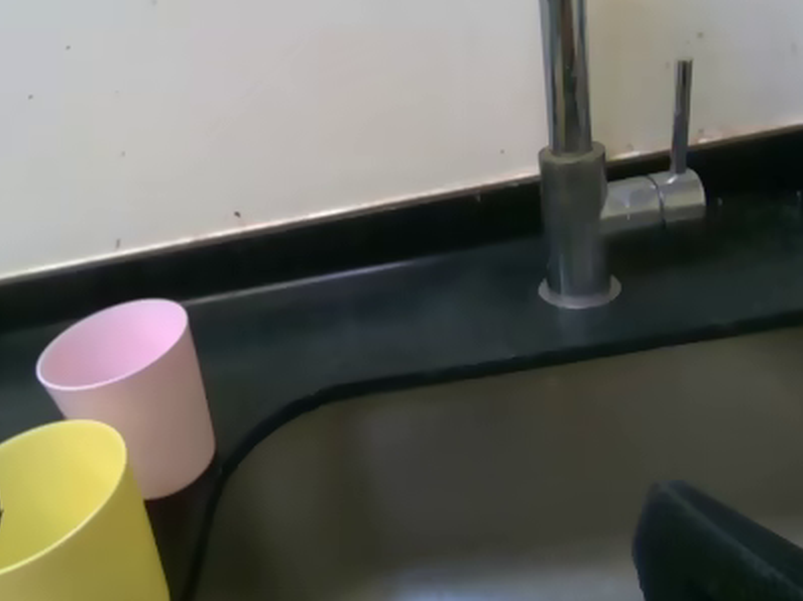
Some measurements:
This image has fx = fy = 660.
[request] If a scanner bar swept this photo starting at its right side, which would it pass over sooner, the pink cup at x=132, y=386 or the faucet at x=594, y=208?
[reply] the faucet
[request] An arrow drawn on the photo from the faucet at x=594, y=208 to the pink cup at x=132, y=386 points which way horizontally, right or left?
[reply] left
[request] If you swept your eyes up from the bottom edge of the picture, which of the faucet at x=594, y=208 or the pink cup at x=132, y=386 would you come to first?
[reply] the pink cup
